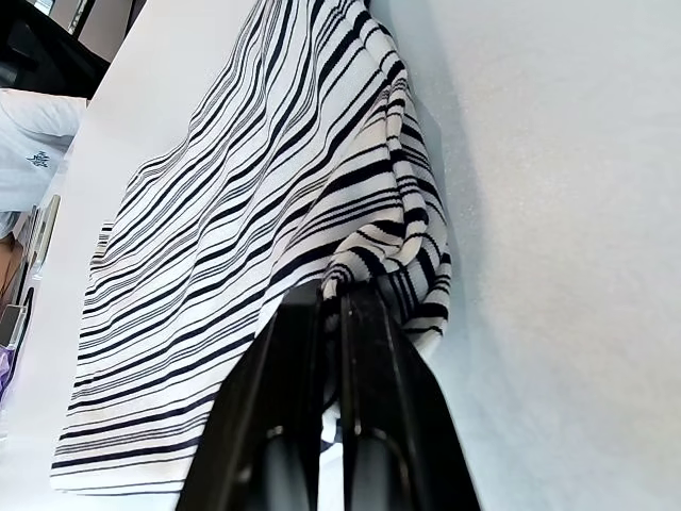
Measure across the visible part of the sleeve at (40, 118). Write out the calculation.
Real span ≈ 10.1 cm
Edges: (39, 133), (44, 94)
Apparent span = √((44 - 39)² + (133 - 94)²) = 39 px
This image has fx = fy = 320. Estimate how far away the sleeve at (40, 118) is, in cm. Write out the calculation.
Distance = focal length · real span / apparent span = 320 · 10.1 / 39 = 82.9 cm
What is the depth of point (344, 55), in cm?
16.5
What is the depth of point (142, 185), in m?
0.34
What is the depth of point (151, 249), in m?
0.28
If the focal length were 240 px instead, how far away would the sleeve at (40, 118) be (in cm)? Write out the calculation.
Distance = focal length · real span / apparent span = 240 · 10.1 / 39 = 62.2 cm
